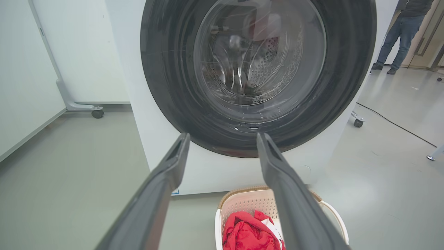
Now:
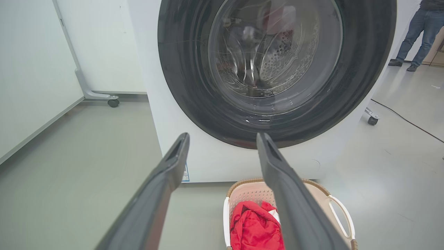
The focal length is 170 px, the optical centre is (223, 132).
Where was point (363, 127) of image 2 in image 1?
[349, 130]
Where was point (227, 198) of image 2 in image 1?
[219, 210]
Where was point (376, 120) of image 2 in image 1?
[361, 122]
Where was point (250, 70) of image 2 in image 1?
[238, 77]
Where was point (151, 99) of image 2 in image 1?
[135, 110]
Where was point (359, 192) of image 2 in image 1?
[350, 195]
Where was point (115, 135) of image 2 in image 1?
[100, 147]
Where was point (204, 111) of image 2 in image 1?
[192, 121]
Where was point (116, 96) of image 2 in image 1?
[101, 107]
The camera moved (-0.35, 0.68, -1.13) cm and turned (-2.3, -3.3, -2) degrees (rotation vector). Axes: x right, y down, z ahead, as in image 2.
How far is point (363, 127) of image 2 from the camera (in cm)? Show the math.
Same point in image 1: (349, 130)
Lens distortion: small
Corrected for the turn = (349, 130) rotated by (2.3, 3.3, 2) degrees = (365, 128)
Shift in x = 365 - 363 = 2 px, too small to triangulate
Estimated depth ≈ 102.9 cm
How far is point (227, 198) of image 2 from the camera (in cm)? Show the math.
Same point in image 1: (219, 210)
Lens distortion: small
Corrected for the turn = (219, 210) rotated by (2.3, 3.3, 2) degrees = (226, 202)
Shift in y = 202 - 198 = 4 px, too small to triangulate
Estimated depth ≈ 44.9 cm
